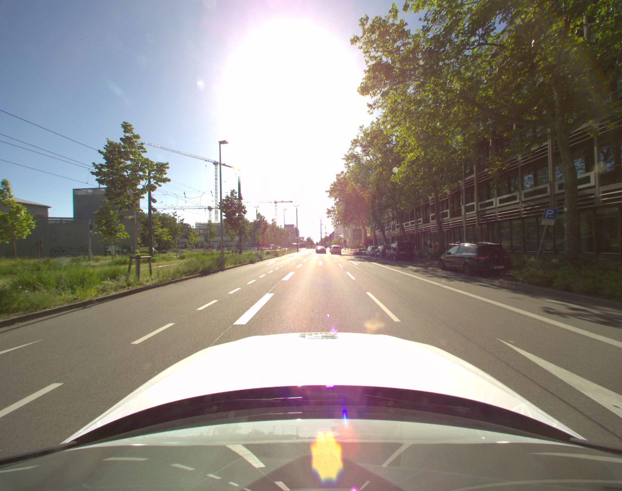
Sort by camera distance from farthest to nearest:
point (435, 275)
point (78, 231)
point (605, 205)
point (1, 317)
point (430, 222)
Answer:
point (78, 231) → point (430, 222) → point (605, 205) → point (435, 275) → point (1, 317)

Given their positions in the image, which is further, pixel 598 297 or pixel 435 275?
pixel 435 275

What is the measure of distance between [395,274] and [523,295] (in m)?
5.46

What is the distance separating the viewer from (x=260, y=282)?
934 centimetres

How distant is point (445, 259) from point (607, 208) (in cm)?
1119

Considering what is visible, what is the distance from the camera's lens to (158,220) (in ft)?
157

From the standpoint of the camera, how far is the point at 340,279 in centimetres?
1023

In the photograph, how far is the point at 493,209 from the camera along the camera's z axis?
21603mm

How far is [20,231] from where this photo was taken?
25184mm

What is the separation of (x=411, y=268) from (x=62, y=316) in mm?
14905

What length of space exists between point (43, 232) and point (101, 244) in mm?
8324

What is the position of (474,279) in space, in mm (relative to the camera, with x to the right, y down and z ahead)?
(6978, 1517, 10199)

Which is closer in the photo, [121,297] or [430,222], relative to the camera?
[121,297]

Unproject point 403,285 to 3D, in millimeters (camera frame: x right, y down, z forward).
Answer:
(3282, 1523, 8696)

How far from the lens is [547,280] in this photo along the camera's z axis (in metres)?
8.07

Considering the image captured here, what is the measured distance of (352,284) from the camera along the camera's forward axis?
8.78m

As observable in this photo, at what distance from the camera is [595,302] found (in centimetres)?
611

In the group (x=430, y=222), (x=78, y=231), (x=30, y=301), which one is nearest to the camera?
(x=30, y=301)

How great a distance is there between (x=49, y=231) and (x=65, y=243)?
254 cm

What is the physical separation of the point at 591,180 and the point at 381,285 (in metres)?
15.8

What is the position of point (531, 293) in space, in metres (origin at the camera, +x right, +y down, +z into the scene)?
(6.71, 1.50, 7.21)

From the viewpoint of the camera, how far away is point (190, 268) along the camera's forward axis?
1402 cm

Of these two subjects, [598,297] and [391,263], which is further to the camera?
[391,263]
